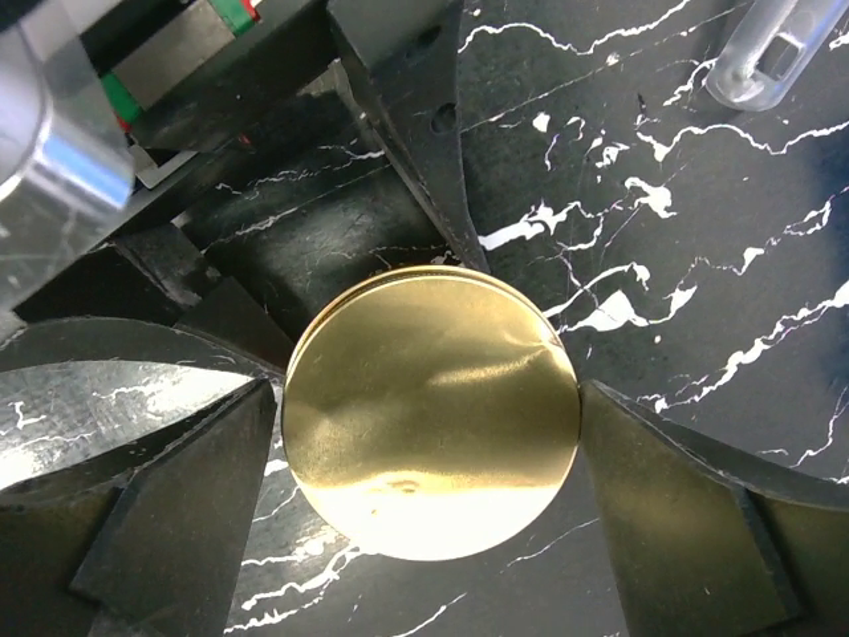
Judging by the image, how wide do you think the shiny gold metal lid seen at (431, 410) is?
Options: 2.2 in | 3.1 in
3.1 in
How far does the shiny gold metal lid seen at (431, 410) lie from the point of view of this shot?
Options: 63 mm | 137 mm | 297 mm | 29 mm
137 mm
